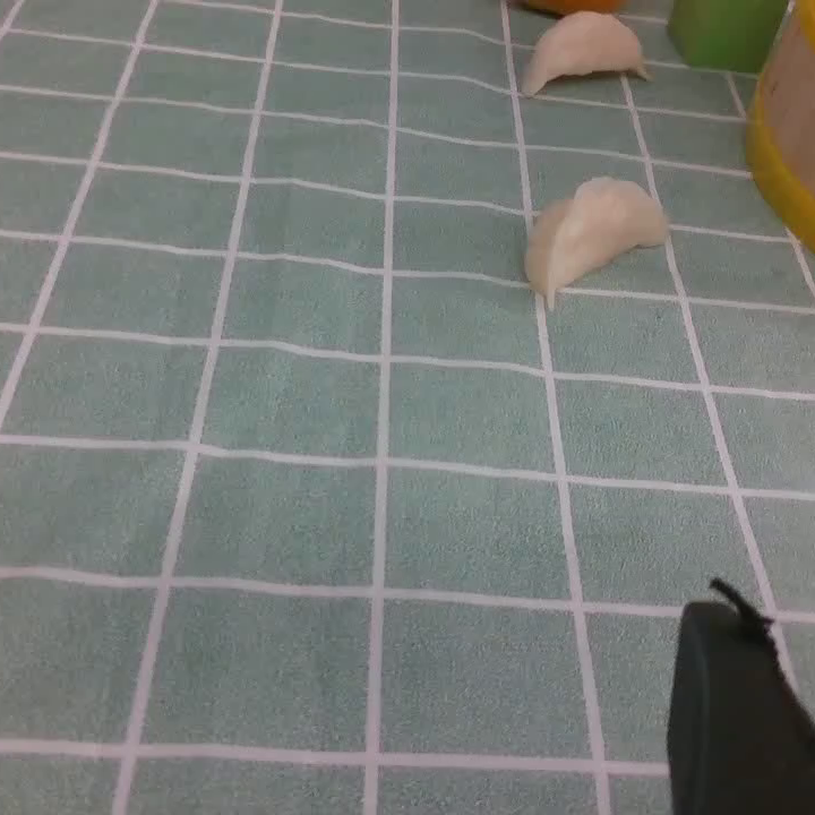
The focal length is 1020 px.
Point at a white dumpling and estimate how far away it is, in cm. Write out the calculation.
Position in the image: (606, 222)
Endpoints: (568, 199), (605, 263)
Apparent size = sqrt((605 - 568)^2 + (263 - 199)^2) = 74 px
True size: about 2.4 cm
Depth = focal length * true size / apparent size = 1020 * 2.4 / 74 = 33.1 cm
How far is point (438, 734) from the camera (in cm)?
21.3
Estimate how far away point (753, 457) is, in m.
0.283
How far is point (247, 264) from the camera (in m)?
0.309
